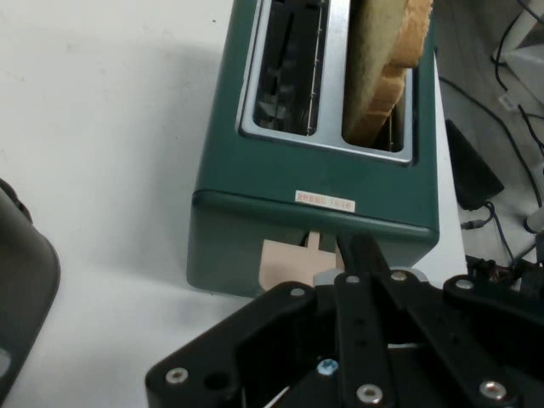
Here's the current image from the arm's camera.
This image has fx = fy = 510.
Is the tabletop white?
Yes, it's white.
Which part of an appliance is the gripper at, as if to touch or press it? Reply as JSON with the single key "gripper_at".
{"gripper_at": "toaster lever"}
How much farther away does the spot at pixel (x=118, y=70) sit than the spot at pixel (x=388, y=111) (inches)?
7.8 in
What depth does the camera see the spot at pixel (x=214, y=364) at (inches)?
4.5 in
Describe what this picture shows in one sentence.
A black robotic gripper reaches toward the pale lever of a dark green toaster with bread in one slot, sitting on a white table.
